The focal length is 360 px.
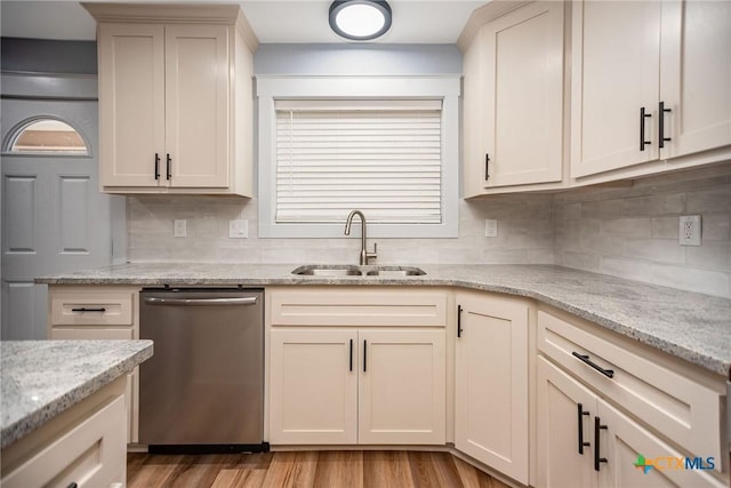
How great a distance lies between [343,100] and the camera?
241 centimetres

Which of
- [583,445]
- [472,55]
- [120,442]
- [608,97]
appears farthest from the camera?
[472,55]

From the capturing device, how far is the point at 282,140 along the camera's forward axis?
96.7 inches

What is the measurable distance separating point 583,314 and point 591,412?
30cm

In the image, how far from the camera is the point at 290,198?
8.10 feet

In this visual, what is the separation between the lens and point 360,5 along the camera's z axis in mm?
1899

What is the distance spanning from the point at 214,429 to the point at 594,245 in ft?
7.39

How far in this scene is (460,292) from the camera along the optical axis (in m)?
1.76

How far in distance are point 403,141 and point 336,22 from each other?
818mm

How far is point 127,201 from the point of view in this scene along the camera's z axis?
2.38m

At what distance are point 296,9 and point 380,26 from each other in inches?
19.3

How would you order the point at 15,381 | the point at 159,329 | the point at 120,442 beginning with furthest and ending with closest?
the point at 159,329 → the point at 120,442 → the point at 15,381

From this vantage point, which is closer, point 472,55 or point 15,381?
point 15,381

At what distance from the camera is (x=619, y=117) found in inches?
53.4

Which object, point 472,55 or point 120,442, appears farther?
point 472,55

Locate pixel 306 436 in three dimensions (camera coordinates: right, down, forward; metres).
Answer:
(-0.30, 0.97, 1.80)

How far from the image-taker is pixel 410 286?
179 centimetres

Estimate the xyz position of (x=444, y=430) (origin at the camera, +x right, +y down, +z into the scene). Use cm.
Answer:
(40, 94, 181)

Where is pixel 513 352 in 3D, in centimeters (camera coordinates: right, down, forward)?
(64, 47, 156)

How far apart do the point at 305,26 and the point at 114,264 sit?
196 centimetres

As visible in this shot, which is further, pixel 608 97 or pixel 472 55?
pixel 472 55

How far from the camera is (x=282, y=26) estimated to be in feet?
7.17

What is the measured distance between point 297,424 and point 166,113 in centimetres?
185
